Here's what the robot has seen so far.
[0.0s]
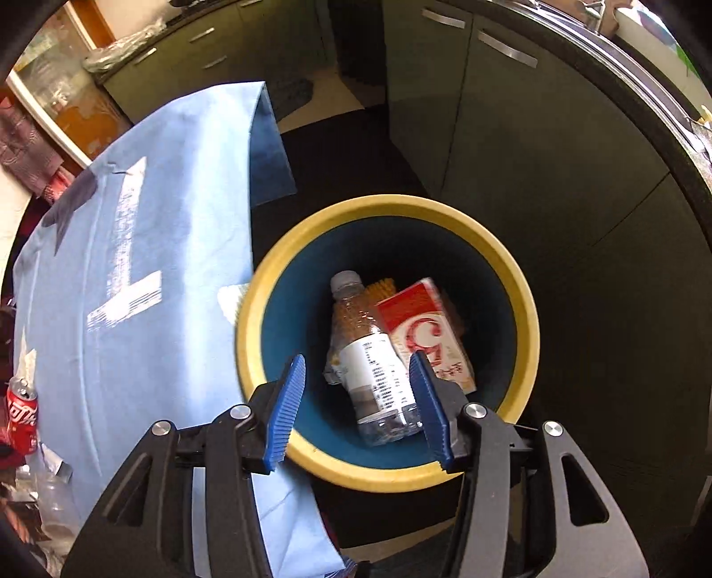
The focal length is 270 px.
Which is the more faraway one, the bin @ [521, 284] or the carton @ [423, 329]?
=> the carton
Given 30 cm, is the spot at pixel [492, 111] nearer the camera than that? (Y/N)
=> N
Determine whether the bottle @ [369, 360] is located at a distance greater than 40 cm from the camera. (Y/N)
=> N
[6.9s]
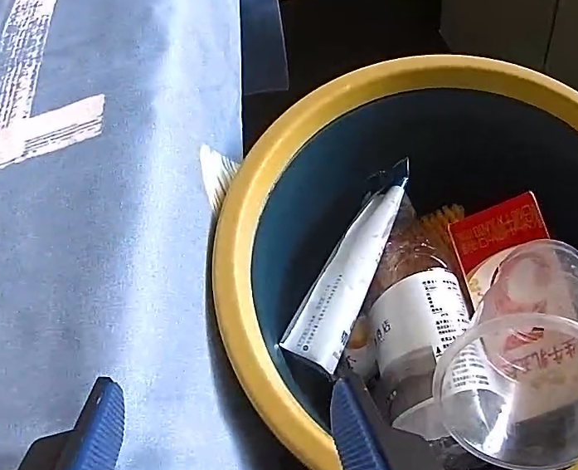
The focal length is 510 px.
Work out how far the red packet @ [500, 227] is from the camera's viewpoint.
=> 25 cm
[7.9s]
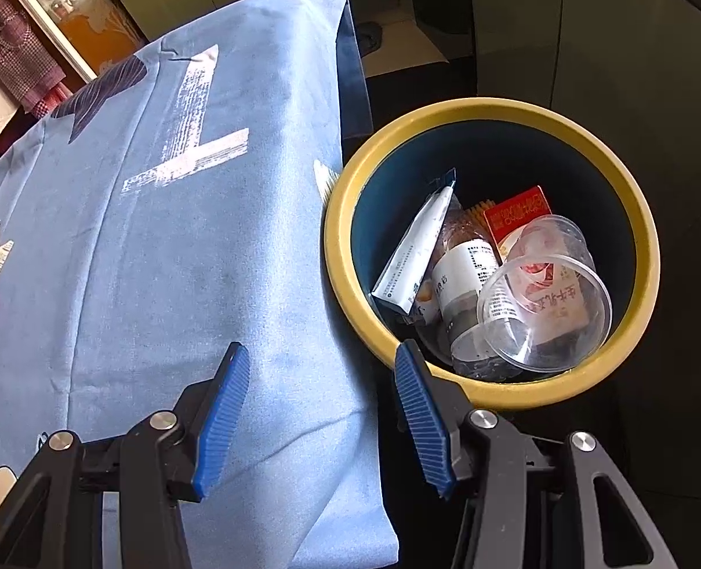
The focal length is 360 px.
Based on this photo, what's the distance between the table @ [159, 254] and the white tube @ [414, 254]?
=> 17 cm
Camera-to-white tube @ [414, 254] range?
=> 26 cm
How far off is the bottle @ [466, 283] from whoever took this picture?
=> 23 cm
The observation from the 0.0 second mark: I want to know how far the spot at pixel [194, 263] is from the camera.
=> 19 cm
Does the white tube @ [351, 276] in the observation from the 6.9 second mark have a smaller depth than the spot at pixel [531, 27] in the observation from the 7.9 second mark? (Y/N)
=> Y
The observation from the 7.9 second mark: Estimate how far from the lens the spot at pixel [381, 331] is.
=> 19 cm
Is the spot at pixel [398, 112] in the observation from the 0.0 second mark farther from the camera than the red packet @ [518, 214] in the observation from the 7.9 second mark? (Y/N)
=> Y
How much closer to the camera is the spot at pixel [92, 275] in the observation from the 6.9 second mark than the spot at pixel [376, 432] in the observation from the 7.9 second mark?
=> 3 cm
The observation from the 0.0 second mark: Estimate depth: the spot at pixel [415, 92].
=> 59 cm
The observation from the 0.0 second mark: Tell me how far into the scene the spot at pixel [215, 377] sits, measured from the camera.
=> 18 cm
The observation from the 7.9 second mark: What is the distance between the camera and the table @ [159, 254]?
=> 20 cm
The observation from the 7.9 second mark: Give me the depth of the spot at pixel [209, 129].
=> 24 cm
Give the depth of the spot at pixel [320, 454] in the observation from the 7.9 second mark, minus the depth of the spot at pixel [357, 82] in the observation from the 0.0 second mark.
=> -84 cm
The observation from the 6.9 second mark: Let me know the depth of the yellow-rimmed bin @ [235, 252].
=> 22 cm
